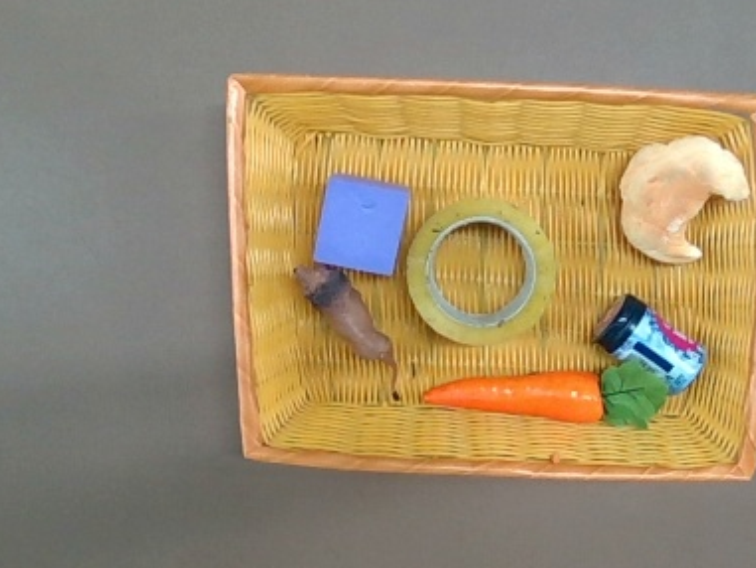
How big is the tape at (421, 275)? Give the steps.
Real size ≈ 11.3 cm
Opposite edges: (405, 272), (556, 272)
Size in the image = 556 - 405 = 151 px
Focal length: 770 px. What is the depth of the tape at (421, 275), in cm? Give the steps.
Distance from the camera = focal length * real size / size in the image = 770 * 11.3 / 151 = 57.6 cm
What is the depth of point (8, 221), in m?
0.618
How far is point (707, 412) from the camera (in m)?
0.614
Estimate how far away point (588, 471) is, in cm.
58.2
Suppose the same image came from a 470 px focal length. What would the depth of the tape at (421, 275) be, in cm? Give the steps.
Distance from the camera = focal length * real size / size in the image = 470 * 11.3 / 151 = 35.2 cm
